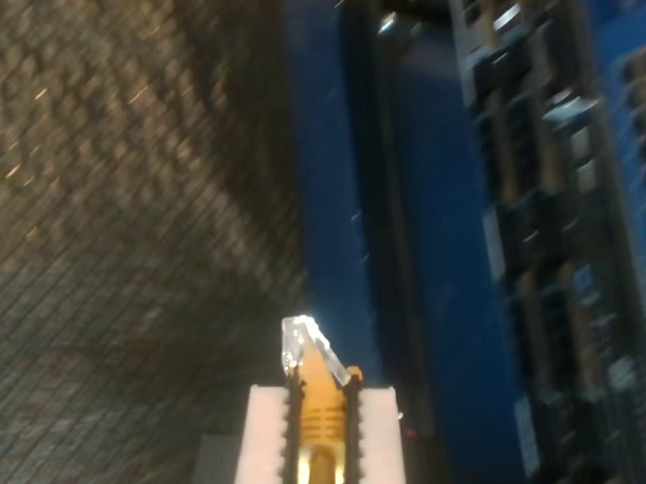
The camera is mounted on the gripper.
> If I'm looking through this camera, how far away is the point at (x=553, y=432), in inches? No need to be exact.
16 in
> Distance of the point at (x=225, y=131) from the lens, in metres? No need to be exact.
0.48 m
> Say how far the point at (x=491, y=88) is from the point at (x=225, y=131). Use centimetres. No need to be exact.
16 cm
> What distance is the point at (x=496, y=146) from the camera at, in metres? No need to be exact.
0.44 m
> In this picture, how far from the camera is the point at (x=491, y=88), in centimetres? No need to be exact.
45 cm
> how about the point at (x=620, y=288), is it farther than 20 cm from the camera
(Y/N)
Y
